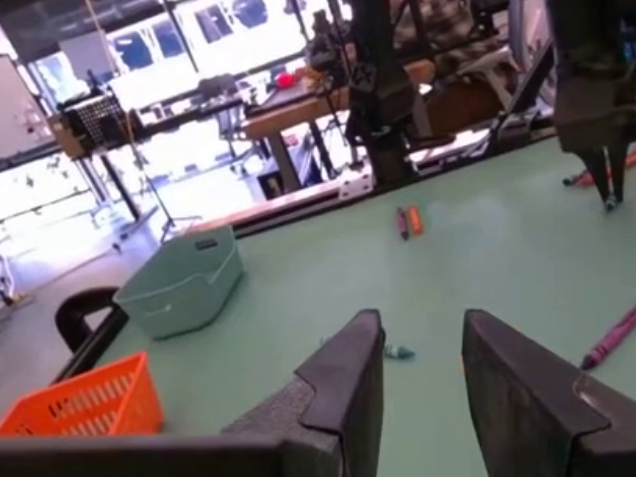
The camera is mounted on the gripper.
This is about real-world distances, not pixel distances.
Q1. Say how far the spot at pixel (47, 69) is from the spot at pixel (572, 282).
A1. 4.17 m

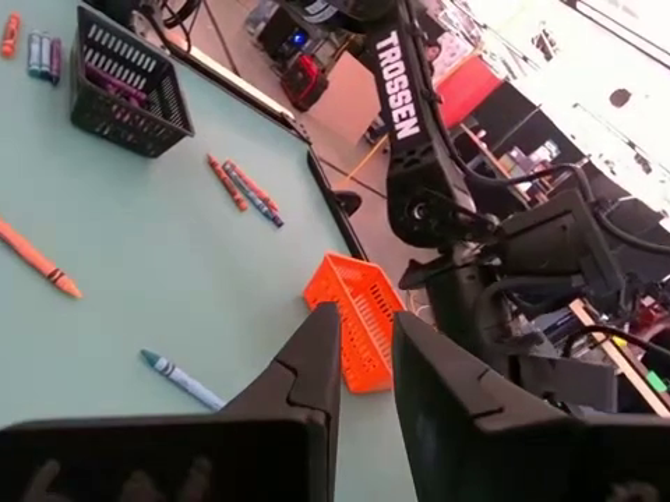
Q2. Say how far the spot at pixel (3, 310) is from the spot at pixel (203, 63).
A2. 0.58 m

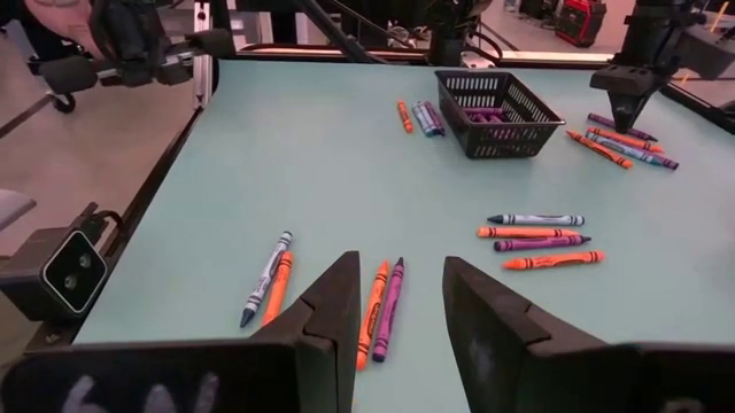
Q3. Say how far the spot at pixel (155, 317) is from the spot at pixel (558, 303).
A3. 0.29 m

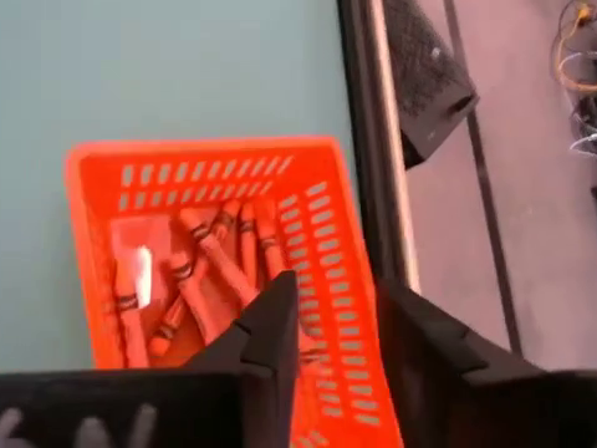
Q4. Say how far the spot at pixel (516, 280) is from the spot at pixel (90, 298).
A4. 1.73 m

